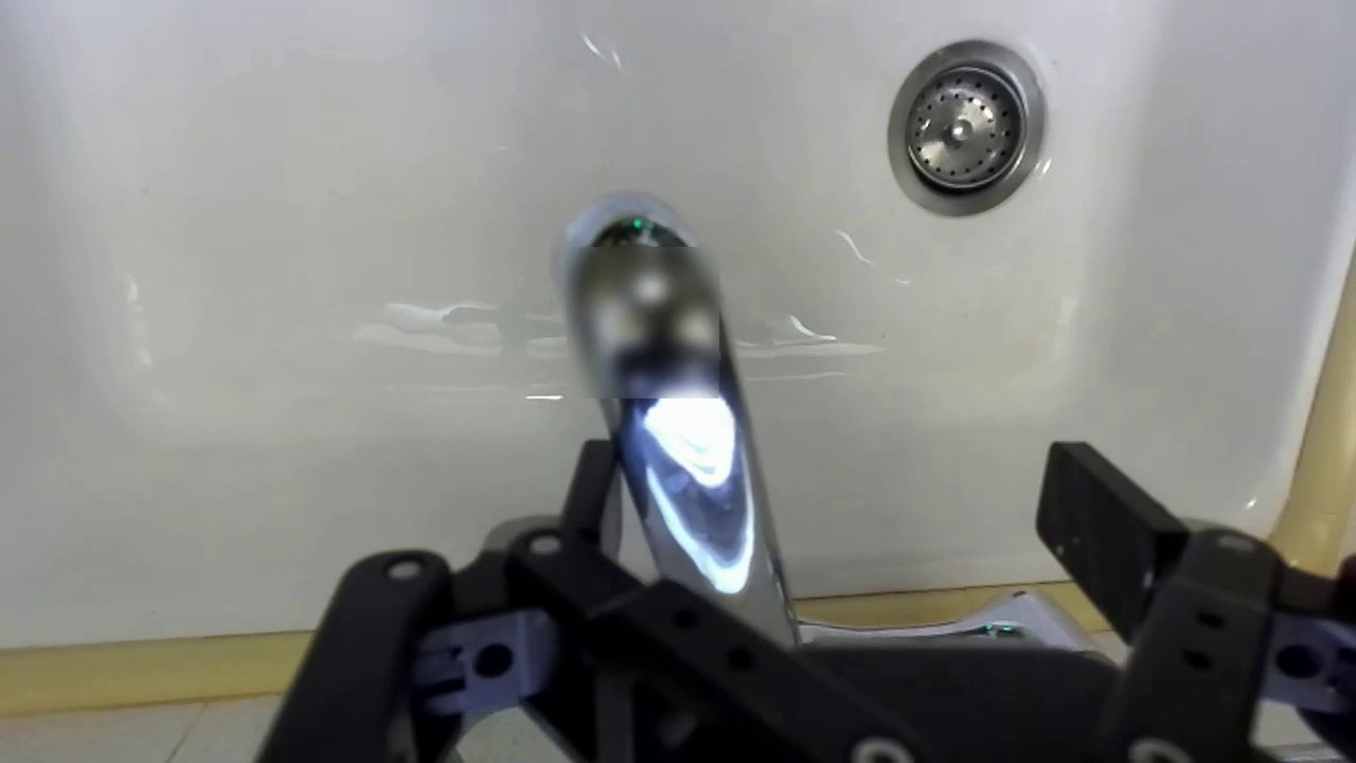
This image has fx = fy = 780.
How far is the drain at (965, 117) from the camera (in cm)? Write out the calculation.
Physical span: about 10.8 cm
Edge pixels: (965, 42), (965, 214)
Apparent span = 214 - 42 = 172 px
Depth = focal length * physical span / apparent span = 780 * 10.8 / 172 = 49.0 cm
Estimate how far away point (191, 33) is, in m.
0.427
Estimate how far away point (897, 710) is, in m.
0.085
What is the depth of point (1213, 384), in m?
0.477
